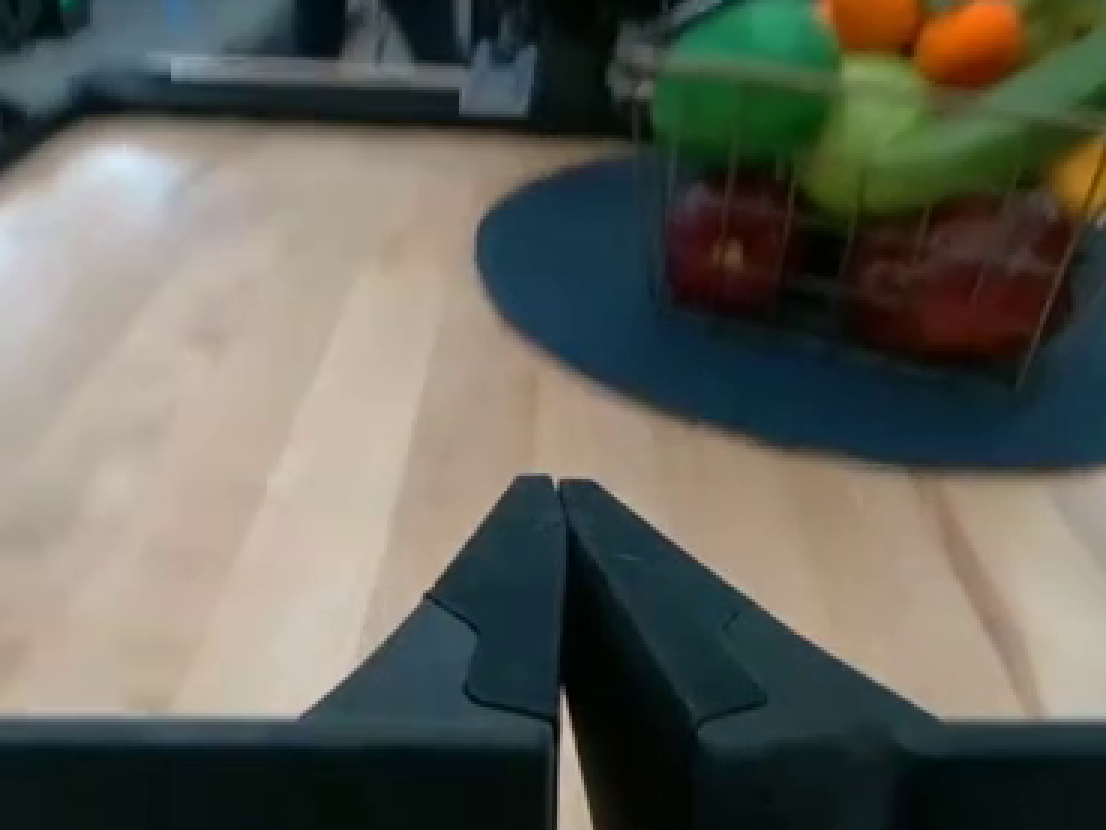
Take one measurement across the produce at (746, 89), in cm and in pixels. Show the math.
Physical size: about 6.1 cm
Endpoints: (741, 5), (750, 155)
Size in the image = sqrt((750 - 741)^2 + (155 - 5)^2) = 150 px
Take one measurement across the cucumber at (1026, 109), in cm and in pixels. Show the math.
Physical size: about 3.5 cm
Endpoints: (1008, 79), (1054, 156)
Size in the image = sqrt((1054 - 1008)^2 + (156 - 79)^2) = 90 px
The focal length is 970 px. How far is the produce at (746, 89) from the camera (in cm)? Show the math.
Depth = focal length * physical size / size in the image = 970 * 6.1 / 150 = 39.4 cm
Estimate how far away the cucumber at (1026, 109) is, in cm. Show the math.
Depth = focal length * physical size / size in the image = 970 * 3.5 / 90 = 37.7 cm
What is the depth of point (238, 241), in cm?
52.7
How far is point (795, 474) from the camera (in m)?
0.357
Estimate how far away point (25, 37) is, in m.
4.500
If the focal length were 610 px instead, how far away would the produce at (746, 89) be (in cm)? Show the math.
Depth = focal length * physical size / size in the image = 610 * 6.1 / 150 = 24.8 cm
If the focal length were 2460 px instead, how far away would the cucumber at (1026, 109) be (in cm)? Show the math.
Depth = focal length * physical size / size in the image = 2460 * 3.5 / 90 = 95.7 cm
